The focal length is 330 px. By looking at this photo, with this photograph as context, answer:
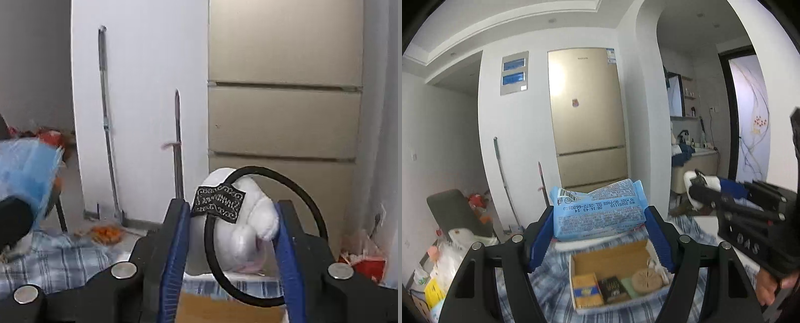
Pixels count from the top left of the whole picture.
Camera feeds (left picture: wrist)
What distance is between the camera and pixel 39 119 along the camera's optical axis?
320.7 centimetres

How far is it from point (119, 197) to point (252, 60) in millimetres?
1275

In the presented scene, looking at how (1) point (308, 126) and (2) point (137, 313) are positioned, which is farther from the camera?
(1) point (308, 126)

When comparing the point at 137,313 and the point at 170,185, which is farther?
the point at 170,185

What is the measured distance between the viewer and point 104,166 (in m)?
1.906

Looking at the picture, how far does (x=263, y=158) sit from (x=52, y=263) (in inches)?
31.73

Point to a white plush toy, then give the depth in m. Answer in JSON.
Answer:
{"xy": [245, 226], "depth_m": 0.115}

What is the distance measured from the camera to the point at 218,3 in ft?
3.228

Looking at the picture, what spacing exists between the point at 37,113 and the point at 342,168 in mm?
3085

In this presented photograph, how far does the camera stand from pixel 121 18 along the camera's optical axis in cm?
159.0

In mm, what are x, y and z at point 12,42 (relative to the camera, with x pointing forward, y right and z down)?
(2637, -1810, -1063)

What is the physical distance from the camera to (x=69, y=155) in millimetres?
3074

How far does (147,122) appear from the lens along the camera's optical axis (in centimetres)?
174.6

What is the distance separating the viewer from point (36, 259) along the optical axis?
483 mm

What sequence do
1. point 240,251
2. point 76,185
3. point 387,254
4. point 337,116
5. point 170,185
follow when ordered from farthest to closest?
point 76,185 > point 170,185 > point 387,254 > point 337,116 > point 240,251

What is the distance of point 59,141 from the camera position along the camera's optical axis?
2948 millimetres

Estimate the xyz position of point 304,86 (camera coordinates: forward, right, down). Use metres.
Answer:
(1.006, 0.340, -0.239)

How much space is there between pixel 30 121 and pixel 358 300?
3.543 meters
